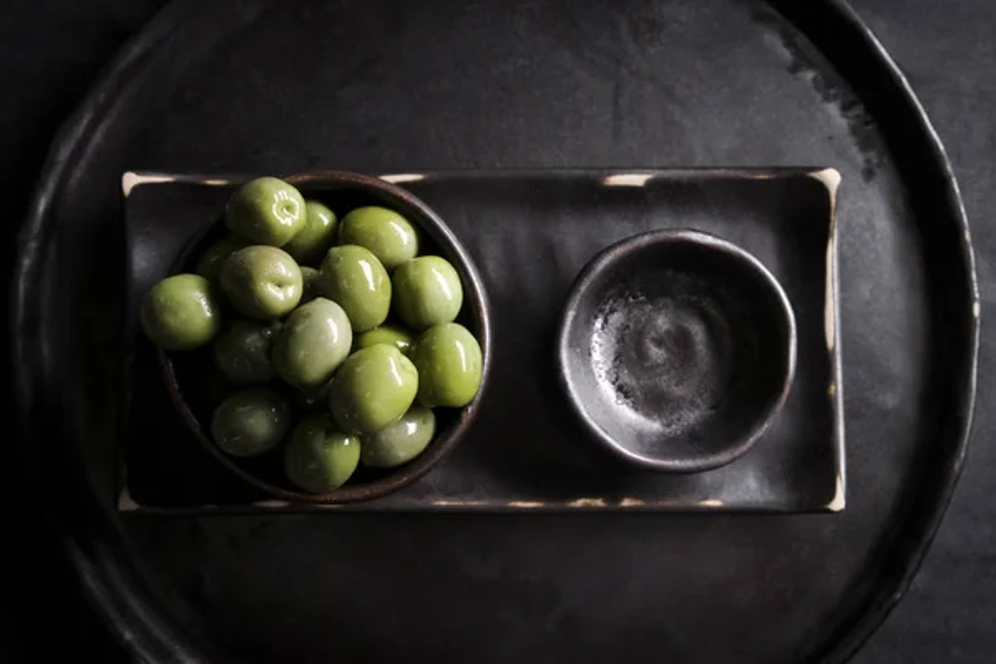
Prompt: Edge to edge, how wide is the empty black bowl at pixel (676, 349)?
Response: 0.082 m

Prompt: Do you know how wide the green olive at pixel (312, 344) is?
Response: 0.027 m or so.

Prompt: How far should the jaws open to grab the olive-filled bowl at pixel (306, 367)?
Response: I'd put it at 0.104 m.

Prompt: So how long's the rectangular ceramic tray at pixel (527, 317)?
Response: Maybe 0.237 m.

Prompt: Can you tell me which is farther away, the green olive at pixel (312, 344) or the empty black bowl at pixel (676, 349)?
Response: It would be the empty black bowl.

